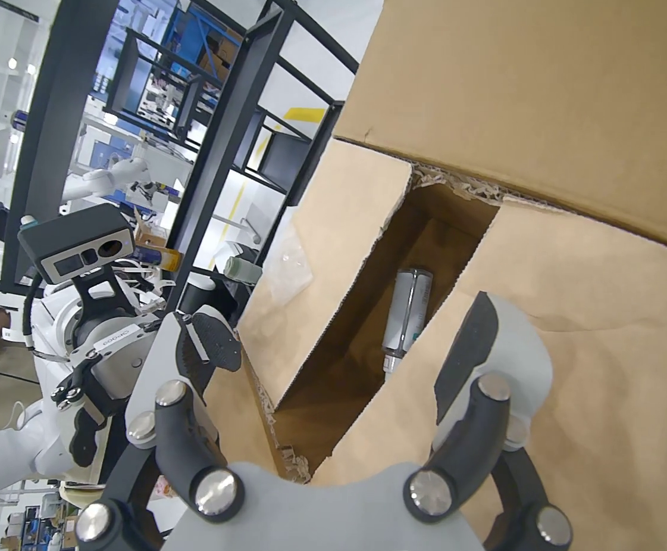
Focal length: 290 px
Compute the depth of point (339, 221) in camera coordinates. I need it in inches. Answer: approximately 9.1 in
Which object has the greater depth, point (174, 1) or point (109, 407)? Answer: point (174, 1)
Compute the depth of point (419, 240) in camera coordinates. I need it in inches. Answer: approximately 13.9 in
Estimate the camera's range to point (437, 345). I need it in inches. Answer: approximately 5.8 in
